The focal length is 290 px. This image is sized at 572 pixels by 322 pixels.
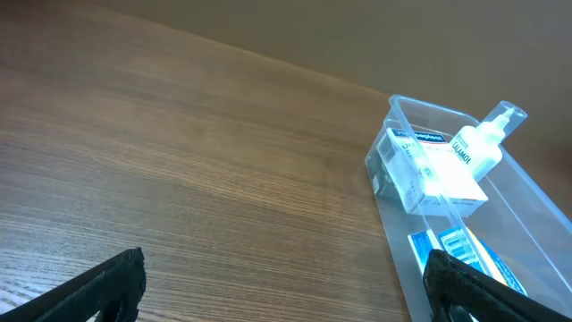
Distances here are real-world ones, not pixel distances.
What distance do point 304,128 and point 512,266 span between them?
11.78 inches

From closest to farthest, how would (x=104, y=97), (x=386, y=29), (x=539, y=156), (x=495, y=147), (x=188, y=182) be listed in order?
(x=188, y=182)
(x=495, y=147)
(x=104, y=97)
(x=386, y=29)
(x=539, y=156)

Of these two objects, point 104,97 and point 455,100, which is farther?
point 455,100

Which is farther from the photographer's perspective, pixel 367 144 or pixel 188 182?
pixel 367 144

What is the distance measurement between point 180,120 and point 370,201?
0.26 metres

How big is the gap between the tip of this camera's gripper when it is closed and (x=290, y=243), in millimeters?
192

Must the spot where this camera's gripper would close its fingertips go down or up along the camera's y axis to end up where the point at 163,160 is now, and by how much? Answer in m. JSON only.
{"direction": "up", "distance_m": 0.035}

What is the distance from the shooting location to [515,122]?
0.31m

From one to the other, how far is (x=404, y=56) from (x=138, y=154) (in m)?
0.52

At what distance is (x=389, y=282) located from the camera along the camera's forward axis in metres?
0.28

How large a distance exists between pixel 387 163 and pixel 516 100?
0.46m

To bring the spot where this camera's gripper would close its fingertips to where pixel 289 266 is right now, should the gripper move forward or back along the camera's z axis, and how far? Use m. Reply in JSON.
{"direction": "forward", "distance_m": 0.169}

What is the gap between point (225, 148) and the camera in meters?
0.36

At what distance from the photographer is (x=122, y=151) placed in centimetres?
30.9

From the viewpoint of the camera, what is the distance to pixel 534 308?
6.0cm

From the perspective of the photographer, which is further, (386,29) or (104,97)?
(386,29)

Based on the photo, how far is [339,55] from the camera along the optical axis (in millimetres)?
587

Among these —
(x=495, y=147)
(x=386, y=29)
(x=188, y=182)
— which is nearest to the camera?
(x=188, y=182)

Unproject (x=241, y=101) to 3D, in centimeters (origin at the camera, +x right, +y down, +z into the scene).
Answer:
(-6.9, -9.3, 44.7)

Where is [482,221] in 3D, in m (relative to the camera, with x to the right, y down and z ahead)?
(0.239, 0.073, 0.351)

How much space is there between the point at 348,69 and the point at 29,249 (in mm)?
567

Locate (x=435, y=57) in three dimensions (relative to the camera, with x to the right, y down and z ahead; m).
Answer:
(0.296, -0.207, 0.572)

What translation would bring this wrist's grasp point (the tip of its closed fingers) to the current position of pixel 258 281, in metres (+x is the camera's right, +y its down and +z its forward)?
(-0.023, 0.068, 0.151)

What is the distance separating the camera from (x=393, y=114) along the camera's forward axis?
0.35m

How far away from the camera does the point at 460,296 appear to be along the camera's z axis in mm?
76

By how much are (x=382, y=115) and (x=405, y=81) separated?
0.13 meters

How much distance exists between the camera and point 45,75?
14.40 inches
